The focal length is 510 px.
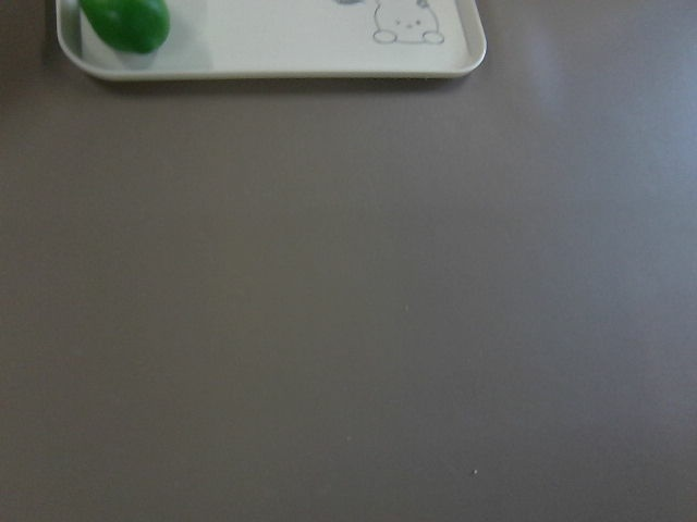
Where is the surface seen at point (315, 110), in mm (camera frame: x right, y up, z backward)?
(-22, 102, -334)

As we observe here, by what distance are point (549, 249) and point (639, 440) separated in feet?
0.45

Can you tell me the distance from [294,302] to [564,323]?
0.18 metres

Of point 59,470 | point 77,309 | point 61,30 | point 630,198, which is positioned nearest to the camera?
point 59,470

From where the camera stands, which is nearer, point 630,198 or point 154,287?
point 154,287

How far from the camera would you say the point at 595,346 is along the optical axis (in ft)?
1.10

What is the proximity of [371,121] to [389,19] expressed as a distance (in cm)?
8.4

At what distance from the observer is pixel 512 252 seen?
0.34 metres

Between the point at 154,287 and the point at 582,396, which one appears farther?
the point at 582,396

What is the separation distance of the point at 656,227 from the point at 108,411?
38.1 centimetres

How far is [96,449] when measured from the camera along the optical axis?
26.2 cm

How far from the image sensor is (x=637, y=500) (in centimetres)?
31.7

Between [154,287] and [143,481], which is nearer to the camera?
[143,481]

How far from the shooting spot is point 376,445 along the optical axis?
0.959ft

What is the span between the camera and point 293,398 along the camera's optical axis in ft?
0.95

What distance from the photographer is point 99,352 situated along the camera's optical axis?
274mm

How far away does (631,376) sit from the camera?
337mm

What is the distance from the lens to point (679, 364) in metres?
0.35

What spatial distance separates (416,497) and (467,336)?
3.92 inches

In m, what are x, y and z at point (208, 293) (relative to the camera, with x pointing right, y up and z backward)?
(-0.081, -0.017, -0.293)

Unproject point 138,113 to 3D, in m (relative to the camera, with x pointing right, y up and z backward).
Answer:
(-0.128, 0.092, -0.308)

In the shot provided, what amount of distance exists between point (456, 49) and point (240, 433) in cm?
30.0

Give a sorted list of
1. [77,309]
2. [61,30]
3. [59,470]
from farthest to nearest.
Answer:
[61,30] → [77,309] → [59,470]
